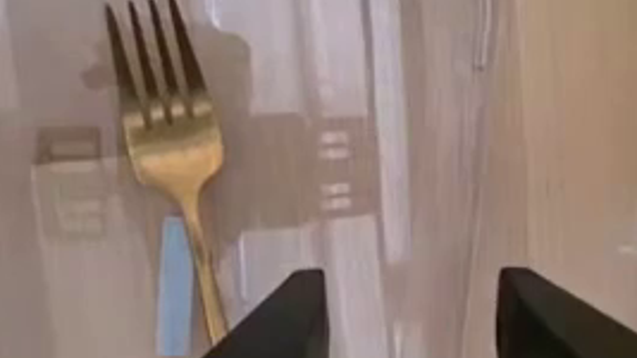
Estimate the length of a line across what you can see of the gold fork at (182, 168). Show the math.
Real size ≈ 2.3 cm
Edge pixels: (137, 178), (222, 161)
Size in the image = √((222 − 137)² + (178 − 161)²) = 87 px
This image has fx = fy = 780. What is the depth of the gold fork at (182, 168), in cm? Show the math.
Distance = focal length × real size ÷ size in the image = 780 × 2.3 ÷ 87 = 20.6 cm
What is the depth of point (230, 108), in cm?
21.3
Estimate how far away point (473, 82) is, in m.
0.225
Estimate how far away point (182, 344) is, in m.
0.217
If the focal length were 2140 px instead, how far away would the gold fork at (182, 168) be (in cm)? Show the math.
Distance = focal length × real size ÷ size in the image = 2140 × 2.3 ÷ 87 = 56.6 cm
